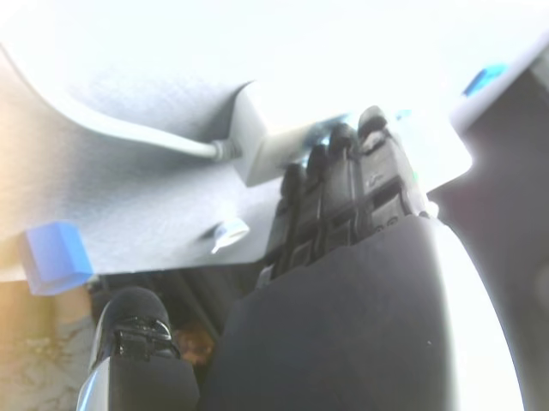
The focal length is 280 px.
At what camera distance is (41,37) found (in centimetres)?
8.4

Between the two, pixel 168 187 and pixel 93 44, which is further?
pixel 168 187

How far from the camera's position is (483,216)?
26.67 inches

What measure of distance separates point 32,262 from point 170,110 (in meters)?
0.120

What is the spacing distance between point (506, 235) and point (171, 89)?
745 mm

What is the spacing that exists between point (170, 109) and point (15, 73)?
2.31 inches

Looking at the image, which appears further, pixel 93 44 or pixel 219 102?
pixel 219 102

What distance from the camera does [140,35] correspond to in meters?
0.100

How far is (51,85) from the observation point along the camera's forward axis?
0.098 m

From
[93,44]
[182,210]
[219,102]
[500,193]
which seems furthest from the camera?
[500,193]

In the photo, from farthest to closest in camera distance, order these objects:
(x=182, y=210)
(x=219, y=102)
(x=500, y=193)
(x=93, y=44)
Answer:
(x=500, y=193)
(x=182, y=210)
(x=219, y=102)
(x=93, y=44)

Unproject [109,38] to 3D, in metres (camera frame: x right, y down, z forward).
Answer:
(-0.063, -0.062, 0.095)

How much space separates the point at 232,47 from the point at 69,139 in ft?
0.271

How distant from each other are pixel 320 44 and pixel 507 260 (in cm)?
69.2

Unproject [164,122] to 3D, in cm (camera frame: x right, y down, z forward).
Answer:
(-6.6, -4.9, 14.3)

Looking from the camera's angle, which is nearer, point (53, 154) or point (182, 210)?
point (53, 154)

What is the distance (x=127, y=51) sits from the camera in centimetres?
10.3

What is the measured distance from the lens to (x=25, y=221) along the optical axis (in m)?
0.152

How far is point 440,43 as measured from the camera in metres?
0.229

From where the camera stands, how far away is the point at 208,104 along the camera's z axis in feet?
0.490

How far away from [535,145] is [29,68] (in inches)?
29.16

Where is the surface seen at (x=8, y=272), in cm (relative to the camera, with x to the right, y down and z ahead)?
(-19.3, 3.7, 18.5)

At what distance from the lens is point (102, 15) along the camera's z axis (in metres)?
0.088
